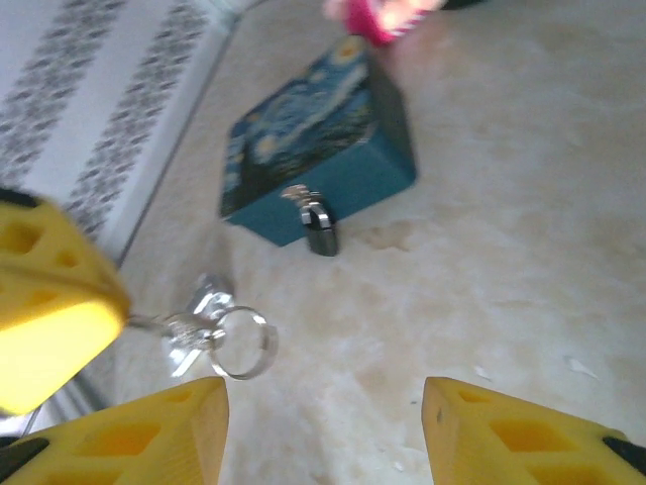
Operator: Would a 110 millimeters advance of the TCP along its approach vector fall short of the blue painted rectangular tin at (323, 141)?
Robot: Yes
Operator: how far left-right is the tiny black-bodied padlock at (321, 232) relative to the hand
Measure in mm.
Robot: Left 1 millimeter
Operator: How far in the gripper's pointing direction does the tiny black-bodied padlock at (321, 232) lie beyond the fingertips in mm?
Robot: 247 millimeters
